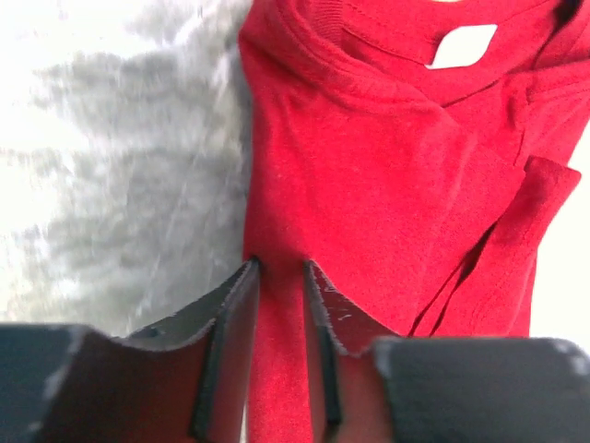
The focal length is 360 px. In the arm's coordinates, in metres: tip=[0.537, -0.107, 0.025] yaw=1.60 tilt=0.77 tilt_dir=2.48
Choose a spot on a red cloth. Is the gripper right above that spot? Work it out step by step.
Red cloth: pixel (418, 180)
Where the gripper would land: (279, 266)
Error right in the image ~ 0.068 m
Error up in the image ~ 0.031 m
Image right, in the arm's axes = (cos(yaw), sin(yaw)) = (cos(1.60), sin(1.60)) = (-0.029, 1.000)
Image up, in the arm's axes = (-sin(yaw), cos(yaw)) = (-1.000, -0.029)
Move = error right * image right + error up * image up = 0.068 * (-0.029, 1.000) + 0.031 * (-1.000, -0.029) = (-0.033, 0.067) m
New position = tip + move = (0.537, -0.107) + (-0.033, 0.067) = (0.504, -0.040) m
Distance to move = sqrt((-0.033)**2 + 0.067**2) = 0.075 m
Lined up (within 0.02 m)? 0.075 >= 0.02, so no
